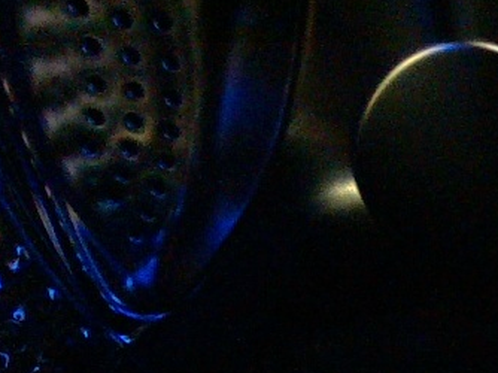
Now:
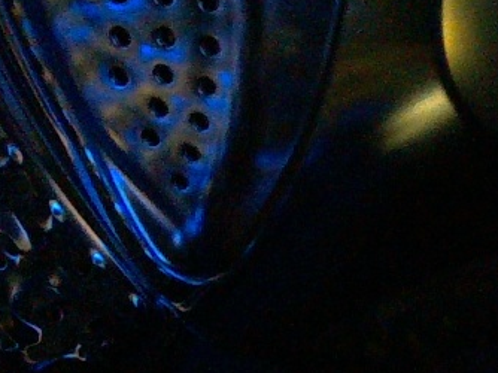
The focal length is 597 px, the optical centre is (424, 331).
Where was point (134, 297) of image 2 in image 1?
[85, 330]
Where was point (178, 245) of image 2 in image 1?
[128, 287]
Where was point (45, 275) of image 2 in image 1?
[11, 310]
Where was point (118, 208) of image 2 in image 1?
[79, 255]
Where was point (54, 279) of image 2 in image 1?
[18, 313]
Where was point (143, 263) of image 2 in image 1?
[96, 301]
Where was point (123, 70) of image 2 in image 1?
[93, 143]
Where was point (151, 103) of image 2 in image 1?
[115, 170]
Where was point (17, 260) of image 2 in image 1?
out of view
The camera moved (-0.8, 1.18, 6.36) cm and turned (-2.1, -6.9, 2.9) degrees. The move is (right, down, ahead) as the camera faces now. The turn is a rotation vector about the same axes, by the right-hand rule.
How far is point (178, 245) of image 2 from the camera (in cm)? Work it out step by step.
In image 1: (128, 287)
Lens distortion: small
With the camera's turn undone = (128, 287) rotated by (2.1, 6.9, -2.9) degrees = (210, 280)
Shift in y = 280 - 245 = 35 px
Pixels from centre = 280 - 331 = -51 px
Depth = (focal length * move down - pixels from centre * move ahead) / shift = (597 * 1.18 - (-51) * 6.36) / 35 = (704.46 - (-324.36)) / 35 = 1028.82 / 35 = 29.4 cm
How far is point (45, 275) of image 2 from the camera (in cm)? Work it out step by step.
In image 1: (11, 310)
Lens distortion: too large to triangulate
Depth by eye: about 25.6 cm
